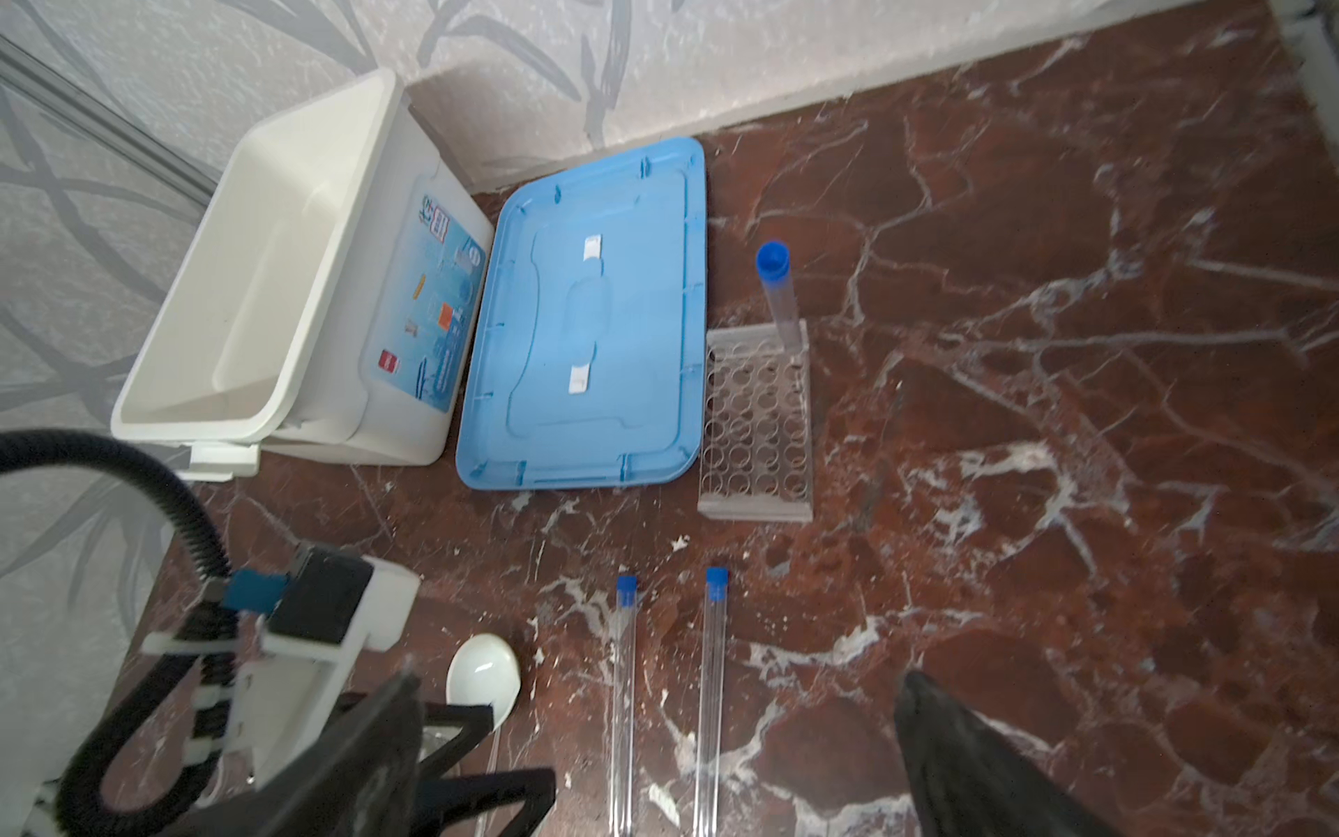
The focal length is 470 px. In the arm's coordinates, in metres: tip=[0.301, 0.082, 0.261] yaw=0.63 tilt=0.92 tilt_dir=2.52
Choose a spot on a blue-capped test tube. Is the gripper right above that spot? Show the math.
Blue-capped test tube: at (713, 608)
Going straight down, the gripper lands at: (795, 644)
Error right in the picture ≈ -0.052 m
Error up in the picture ≈ 0.022 m
Picture right, in the arm's axes = (cos(yaw), sin(yaw)) = (cos(0.63), sin(0.63)) = (0.808, 0.589)
Picture up, in the arm's axes = (-sin(yaw), cos(yaw)) = (-0.589, 0.808)
Move = error right * picture right + error up * picture up = -0.052 * (0.808, 0.589) + 0.022 * (-0.589, 0.808) = (-0.055, -0.013) m
New position = tip + move = (0.301, 0.082) + (-0.055, -0.013) = (0.246, 0.069) m
Length of the move = sqrt((-0.055)^2 + (-0.013)^2) = 0.057 m
Lined up (within 0.02 m)? 0.057 >= 0.02, so no
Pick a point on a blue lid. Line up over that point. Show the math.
Blue lid: at (583, 390)
Going straight down, the gripper lands at: (795, 644)
Error right in the picture ≈ -0.165 m
Error up in the picture ≈ 0.200 m
Picture right, in the arm's axes = (cos(yaw), sin(yaw)) = (cos(0.63), sin(0.63)) = (0.808, 0.589)
Picture up, in the arm's axes = (-sin(yaw), cos(yaw)) = (-0.589, 0.808)
Move = error right * picture right + error up * picture up = -0.165 * (0.808, 0.589) + 0.200 * (-0.589, 0.808) = (-0.251, 0.064) m
New position = tip + move = (0.301, 0.082) + (-0.251, 0.064) = (0.050, 0.146) m
Length of the move = sqrt((-0.251)^2 + 0.064^2) = 0.259 m
Already lined up (within 0.02 m)? 0.259 >= 0.02, so no
